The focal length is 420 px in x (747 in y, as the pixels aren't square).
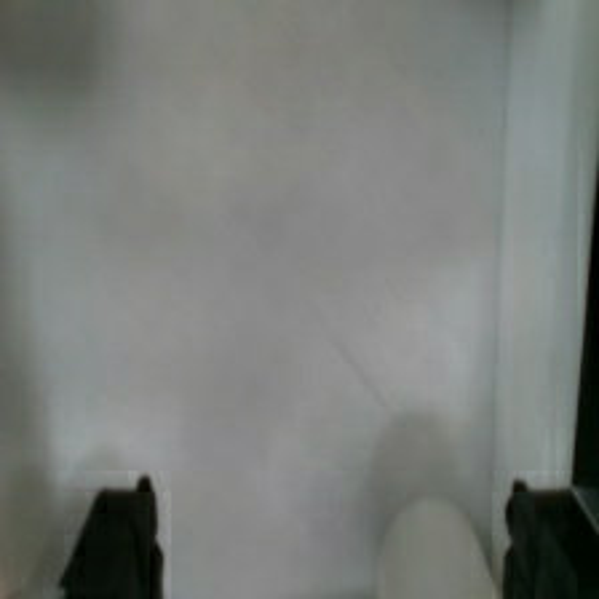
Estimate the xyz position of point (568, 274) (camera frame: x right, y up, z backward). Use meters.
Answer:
(0.072, 0.003, -0.116)

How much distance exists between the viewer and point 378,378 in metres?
0.122

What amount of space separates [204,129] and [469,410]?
0.087 meters

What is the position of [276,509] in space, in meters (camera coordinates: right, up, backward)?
(-0.008, -0.037, -0.131)

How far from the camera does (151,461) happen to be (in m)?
0.127

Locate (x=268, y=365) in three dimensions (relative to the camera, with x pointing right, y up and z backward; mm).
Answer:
(-10, -11, -121)

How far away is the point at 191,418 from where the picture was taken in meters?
0.125

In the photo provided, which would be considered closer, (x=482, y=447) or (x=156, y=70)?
(x=156, y=70)

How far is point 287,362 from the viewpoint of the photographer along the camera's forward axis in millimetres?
121

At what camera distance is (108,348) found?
0.120 meters

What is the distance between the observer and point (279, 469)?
0.420 ft

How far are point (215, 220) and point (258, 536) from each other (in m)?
0.058

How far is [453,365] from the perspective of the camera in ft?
0.397

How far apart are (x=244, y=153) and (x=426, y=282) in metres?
0.053

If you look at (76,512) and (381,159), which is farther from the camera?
(76,512)

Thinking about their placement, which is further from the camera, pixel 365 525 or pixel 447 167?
pixel 365 525

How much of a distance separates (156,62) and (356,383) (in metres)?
0.072

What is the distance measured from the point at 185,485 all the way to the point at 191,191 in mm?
52

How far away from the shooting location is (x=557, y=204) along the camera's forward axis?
0.112 meters

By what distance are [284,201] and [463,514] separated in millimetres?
78

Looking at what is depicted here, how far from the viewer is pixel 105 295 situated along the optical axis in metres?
0.117
